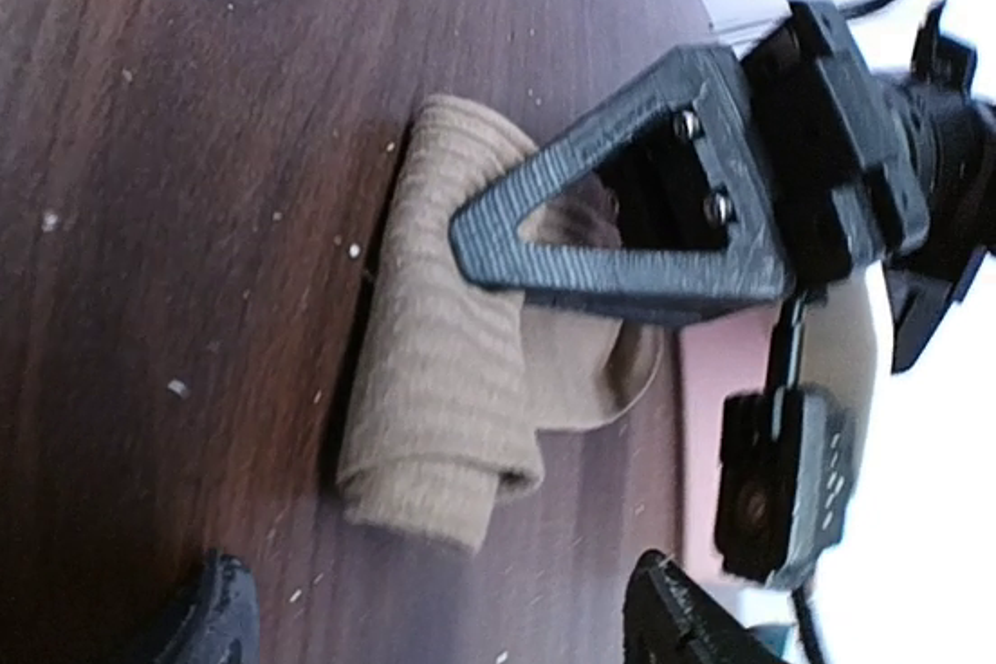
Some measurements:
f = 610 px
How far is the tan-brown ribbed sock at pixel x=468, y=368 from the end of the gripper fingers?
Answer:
4 centimetres
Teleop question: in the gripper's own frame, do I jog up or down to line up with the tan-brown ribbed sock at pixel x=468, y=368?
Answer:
up
